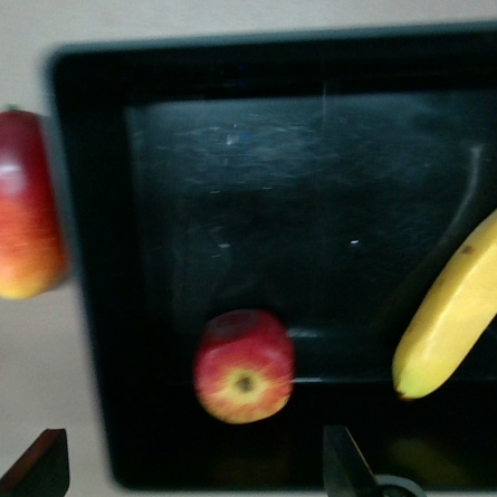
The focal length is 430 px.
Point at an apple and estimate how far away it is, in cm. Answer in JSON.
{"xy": [246, 365], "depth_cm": 26.4}
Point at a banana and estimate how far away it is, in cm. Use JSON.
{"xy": [490, 290], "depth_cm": 26.9}
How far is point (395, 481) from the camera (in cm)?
24.6
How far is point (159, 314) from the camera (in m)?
0.33
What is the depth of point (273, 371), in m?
0.27
